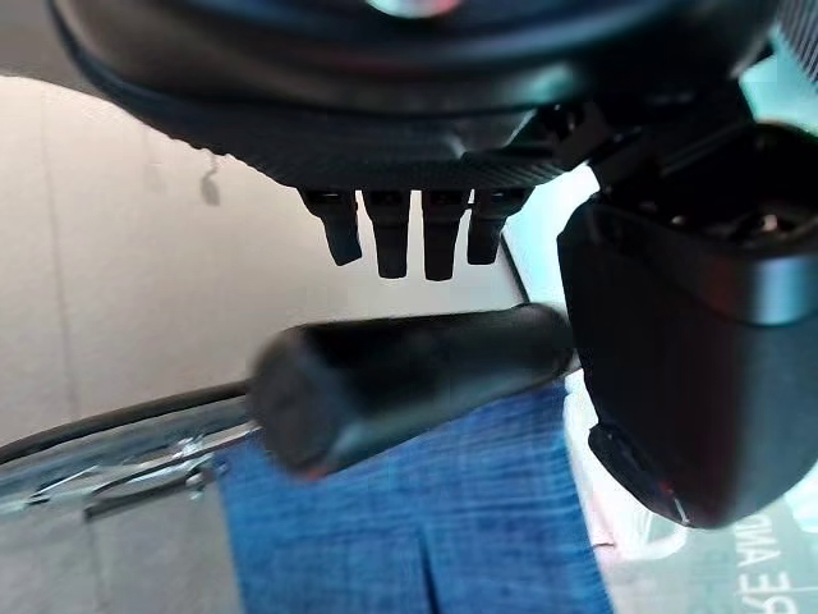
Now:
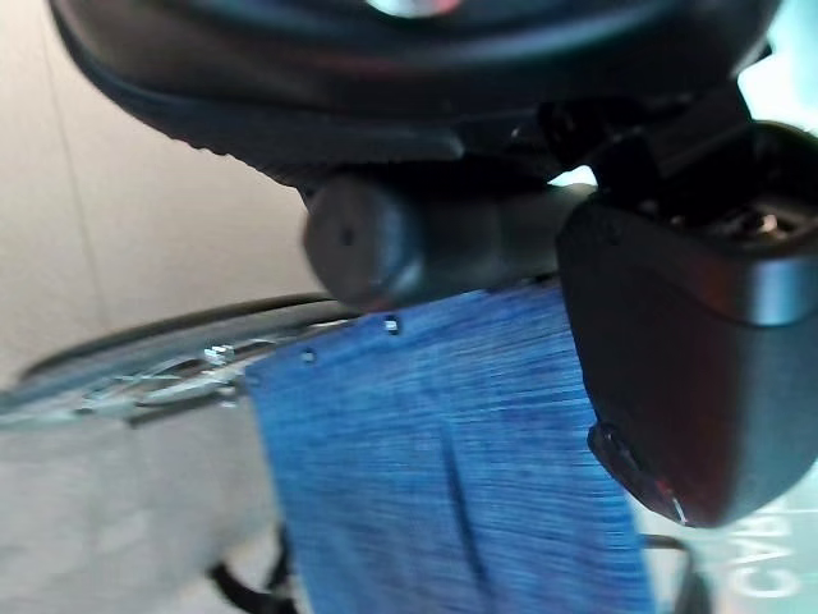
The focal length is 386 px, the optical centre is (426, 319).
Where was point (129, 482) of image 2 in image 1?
[81, 582]
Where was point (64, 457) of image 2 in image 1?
[13, 552]
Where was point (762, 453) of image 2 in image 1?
on the gripper
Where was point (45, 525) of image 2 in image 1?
out of view
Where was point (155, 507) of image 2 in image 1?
[108, 611]
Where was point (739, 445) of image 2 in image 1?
on the gripper
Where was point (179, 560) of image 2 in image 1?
out of view
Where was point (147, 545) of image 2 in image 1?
out of view
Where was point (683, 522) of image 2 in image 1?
on the gripper
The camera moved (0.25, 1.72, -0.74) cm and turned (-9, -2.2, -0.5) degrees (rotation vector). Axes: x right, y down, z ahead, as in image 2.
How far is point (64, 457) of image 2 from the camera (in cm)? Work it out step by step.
In image 1: (13, 552)
Lens distortion: too large to triangulate
Depth by eye ≈ 54.1 cm
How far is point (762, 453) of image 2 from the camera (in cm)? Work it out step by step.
In image 1: it moves with the camera, so can't triangulate
Depth by eye ≈ 6.3 cm
